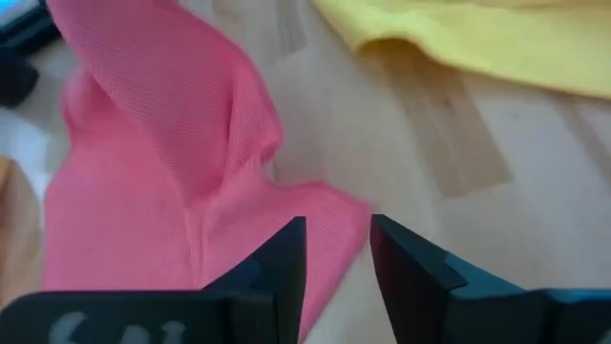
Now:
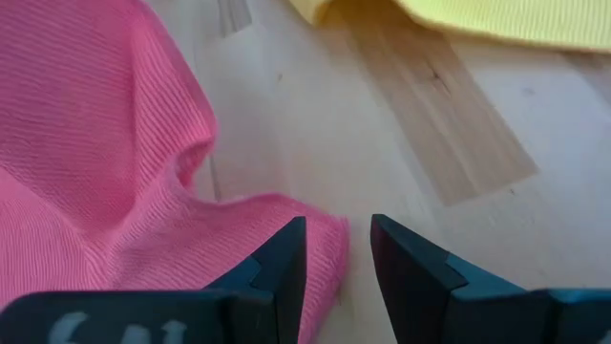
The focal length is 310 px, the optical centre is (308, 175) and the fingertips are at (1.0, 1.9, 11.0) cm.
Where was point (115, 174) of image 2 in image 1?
[213, 160]
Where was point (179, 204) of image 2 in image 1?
[253, 186]
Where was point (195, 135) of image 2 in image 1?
[269, 139]
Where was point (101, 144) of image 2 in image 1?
[206, 139]
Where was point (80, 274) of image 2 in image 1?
[182, 229]
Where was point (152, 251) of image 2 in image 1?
[231, 213]
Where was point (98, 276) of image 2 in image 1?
[194, 231]
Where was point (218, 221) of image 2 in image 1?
[279, 194]
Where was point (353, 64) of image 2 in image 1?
[385, 87]
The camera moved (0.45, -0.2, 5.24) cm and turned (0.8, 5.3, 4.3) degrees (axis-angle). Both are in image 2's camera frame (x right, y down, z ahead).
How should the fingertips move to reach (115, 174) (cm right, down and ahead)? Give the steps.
In image 1: (213, 160)
Lens distortion: small
Corrected for the turn = (213, 160) rotated by (-0.8, -5.3, -4.3) degrees = (180, 172)
Shift in x = 180 - 115 = 65 px
Pixels from centre = 180 - 308 = -128 px
Depth = (focal length · move right - pixels from centre · move ahead) / shift = (310 · 0.45 - (-128) · 5.24) / 65 = (139.5 - (-670.72)) / 65 = 810.22 / 65 = 12.5 cm
Right of the camera = (x - centre x) · depth / focal length = (115 - 308) · 12.5 / 310 = -7.8 cm
Down from the camera = (y - centre y) · depth / focal length = (174 - 175) · 12.5 / 310 = 0.0 cm
Offset = (right, down, depth) - fingertips = (-7.8, 0.0, 12.5) - (1.0, 1.9, 11.0) = (-8.8, -1.9, 1.5) cm
Is that point where the fingertips would close? no
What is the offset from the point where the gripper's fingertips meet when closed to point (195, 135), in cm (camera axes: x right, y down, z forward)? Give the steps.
In image 1: (269, 139)
Lens distortion: small
Corrected for the turn = (269, 139) rotated by (-0.8, -5.3, -4.3) degrees = (237, 147)
Shift in x = 237 - 195 = 42 px
Pixels from centre = 237 - 308 = -71 px
Depth = (focal length · move right - pixels from centre · move ahead) / shift = (310 · 0.45 - (-71) · 5.24) / 42 = (139.5 - (-372.04)) / 42 = 511.54 / 42 = 12.2 cm
Right of the camera = (x - centre x) · depth / focal length = (195 - 308) · 12.2 / 310 = -4.4 cm
Down from the camera = (y - centre y) · depth / focal length = (135 - 175) · 12.2 / 310 = -1.6 cm
Offset = (right, down, depth) - fingertips = (-4.4, -1.6, 12.2) - (1.0, 1.9, 11.0) = (-5.4, -3.5, 1.2) cm
Is that point where the fingertips would close? no
